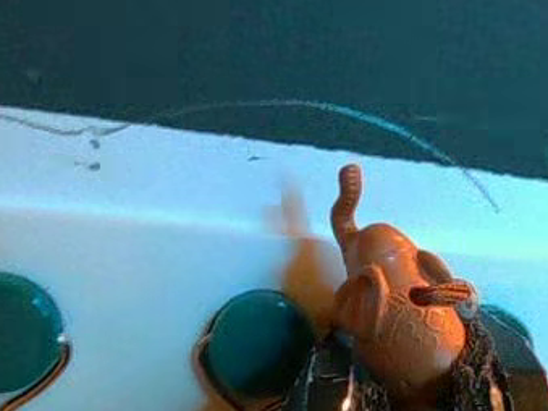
Estimate how far from the lens the surface at column 4, row 253 is. [mm] Digits only.

110

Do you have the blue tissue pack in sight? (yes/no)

No

Please tell me the depth of the small orange-brown figure-shaped key fob as seen from the camera. [mm] Digits only.

87

What's the camera's distance to the surface at column 382, row 15 in mm? Digits only.

119

